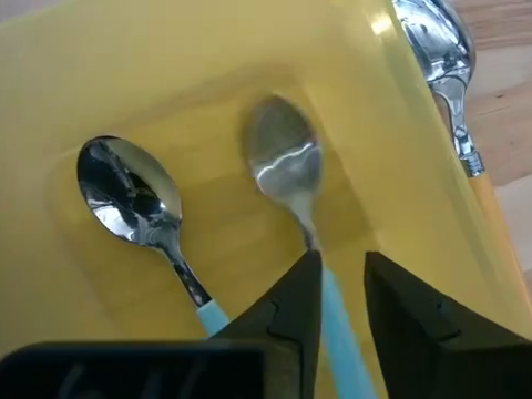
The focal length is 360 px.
**Question:** Toward the yellow bin at (85,67): must the blue handle at (330,299) shift left or right in the frame? Answer in JSON.
**Answer:** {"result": "left"}

**Question:** Using the blue handle at (330,299) as the origin, is the yellow bin at (85,67) up or down along the image's vertical axis? Answer in JSON.
**Answer:** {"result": "up"}

